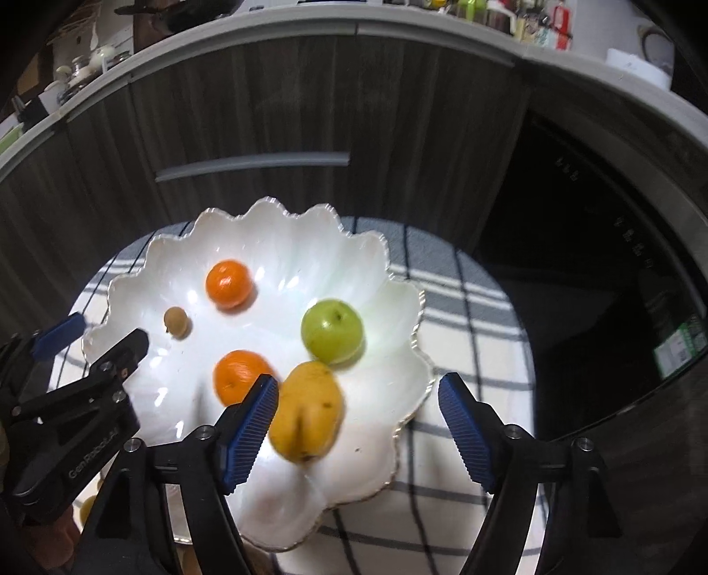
I'm checking: the white scalloped bowl located at [369, 269] further than 30 centimetres from the camera? Nope
From where the camera stands, is point [293, 288] or point [159, 492] closer? Point [159, 492]
Given point [306, 150] and point [428, 373], return the one farther from the camera. Point [306, 150]
distance from camera to point [407, 228]? Round it. 35 centimetres
Distance to point [226, 166] exceeds distance to point [235, 450] by how much? Round it. 53 centimetres
I want to know how far point [293, 288] is from the white scalloped bowl located at [369, 269]. Round it. 8 centimetres
Calculate the distance from point [159, 492] to point [306, 150]. Round it. 70 centimetres
